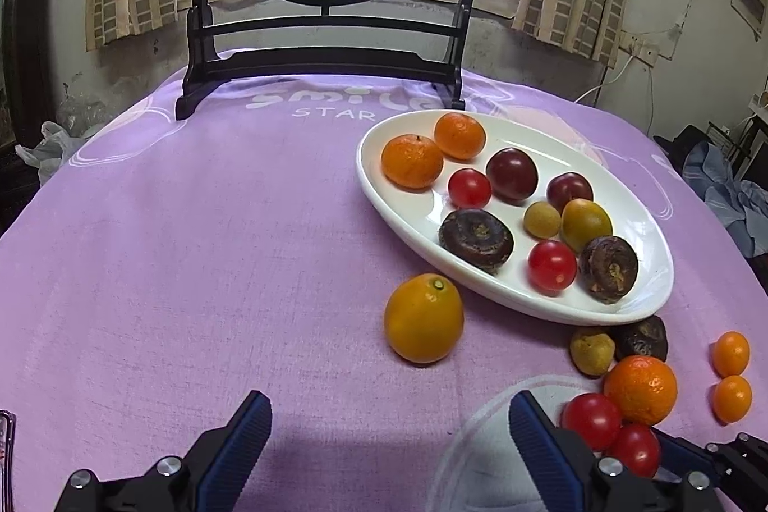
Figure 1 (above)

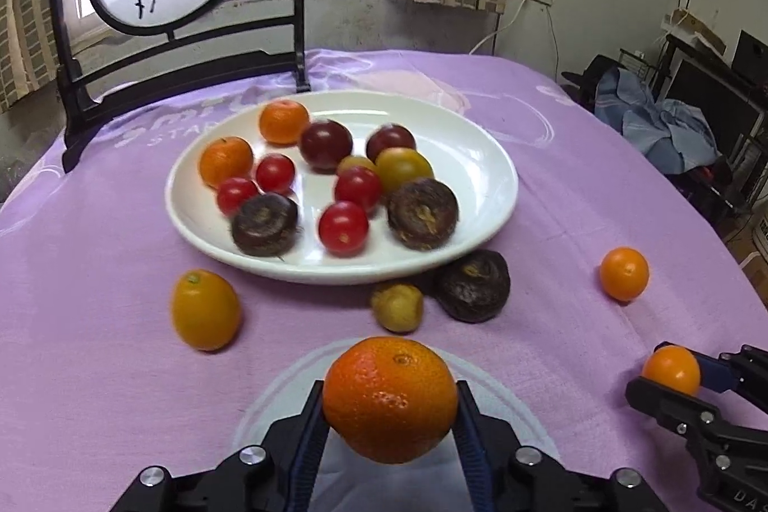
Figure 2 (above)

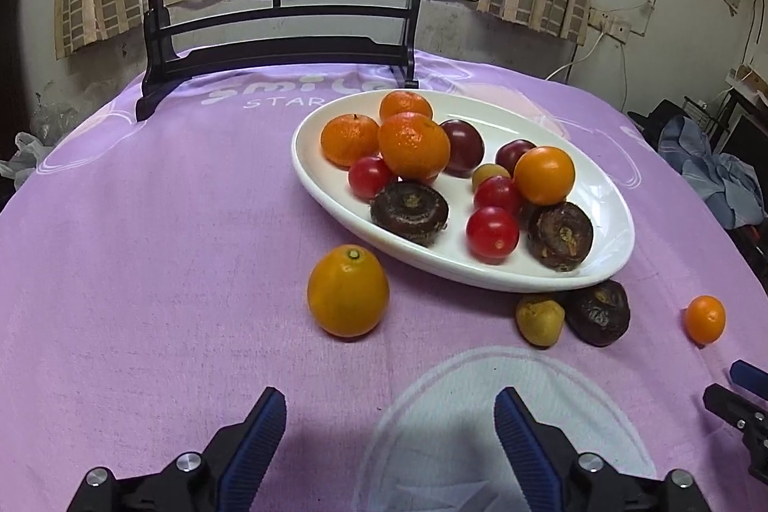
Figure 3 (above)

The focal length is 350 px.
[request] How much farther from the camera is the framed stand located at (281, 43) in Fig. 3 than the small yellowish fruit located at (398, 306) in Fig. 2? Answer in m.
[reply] 0.168m
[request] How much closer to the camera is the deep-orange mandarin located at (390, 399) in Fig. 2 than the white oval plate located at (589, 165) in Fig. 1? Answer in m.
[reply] 0.192m
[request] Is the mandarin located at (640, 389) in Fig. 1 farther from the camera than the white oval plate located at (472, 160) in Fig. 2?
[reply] nope
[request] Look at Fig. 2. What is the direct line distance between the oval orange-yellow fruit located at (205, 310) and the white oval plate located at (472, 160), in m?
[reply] approx. 0.234m
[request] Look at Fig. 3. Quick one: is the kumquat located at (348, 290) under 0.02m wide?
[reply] nope
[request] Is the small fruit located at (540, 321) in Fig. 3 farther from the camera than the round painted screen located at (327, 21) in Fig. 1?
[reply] nope
